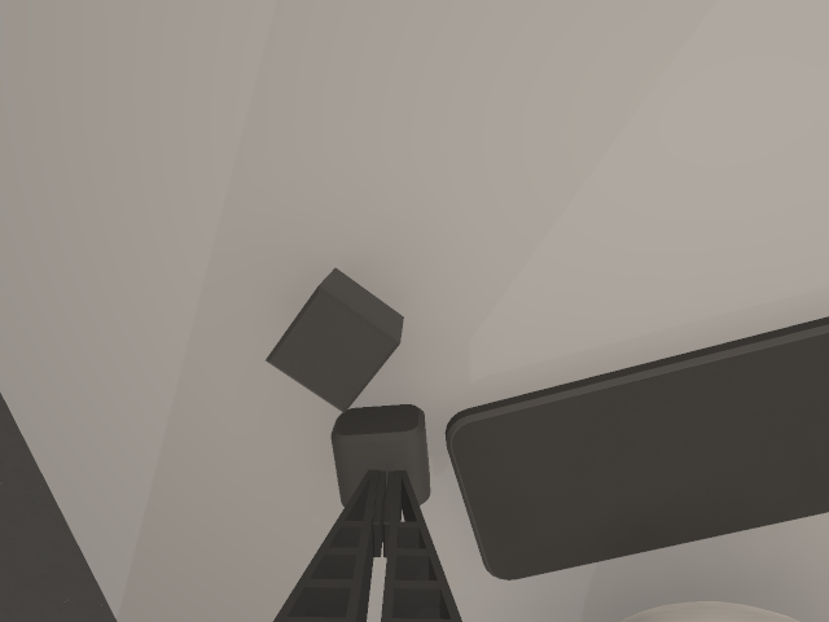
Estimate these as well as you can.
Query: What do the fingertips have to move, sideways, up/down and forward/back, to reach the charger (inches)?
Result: Left by 0.1 in, then up by 0.5 in, then forward by 0.2 in
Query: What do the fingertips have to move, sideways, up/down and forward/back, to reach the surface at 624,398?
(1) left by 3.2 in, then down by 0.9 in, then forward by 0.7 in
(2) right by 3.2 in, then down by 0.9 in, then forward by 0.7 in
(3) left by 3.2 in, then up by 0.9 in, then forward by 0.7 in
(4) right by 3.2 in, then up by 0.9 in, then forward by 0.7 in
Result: 4
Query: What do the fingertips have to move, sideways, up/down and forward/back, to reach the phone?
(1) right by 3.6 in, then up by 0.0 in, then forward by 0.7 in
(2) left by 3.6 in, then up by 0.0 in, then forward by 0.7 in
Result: 1
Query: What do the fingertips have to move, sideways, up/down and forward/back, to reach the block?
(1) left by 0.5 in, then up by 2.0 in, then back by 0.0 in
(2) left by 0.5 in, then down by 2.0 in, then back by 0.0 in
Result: 1
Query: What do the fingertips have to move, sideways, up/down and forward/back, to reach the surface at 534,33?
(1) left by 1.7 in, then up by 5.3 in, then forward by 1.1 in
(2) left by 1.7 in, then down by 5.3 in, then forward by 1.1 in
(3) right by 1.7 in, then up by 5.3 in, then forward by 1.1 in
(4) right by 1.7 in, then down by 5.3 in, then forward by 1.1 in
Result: 3
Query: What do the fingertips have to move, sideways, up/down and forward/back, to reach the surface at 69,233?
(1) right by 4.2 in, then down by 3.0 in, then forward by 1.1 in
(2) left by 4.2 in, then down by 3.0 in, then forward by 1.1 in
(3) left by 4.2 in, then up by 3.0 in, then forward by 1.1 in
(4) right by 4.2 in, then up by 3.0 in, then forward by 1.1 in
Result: 3
